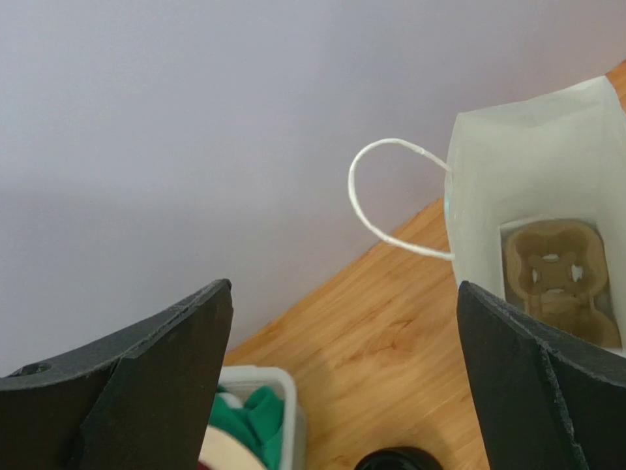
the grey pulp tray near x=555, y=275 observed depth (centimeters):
43
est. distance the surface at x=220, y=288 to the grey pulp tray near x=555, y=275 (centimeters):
42
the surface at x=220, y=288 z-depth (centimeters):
13
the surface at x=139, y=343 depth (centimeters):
9
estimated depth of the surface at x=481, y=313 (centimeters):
12
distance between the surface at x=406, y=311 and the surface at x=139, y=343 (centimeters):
53
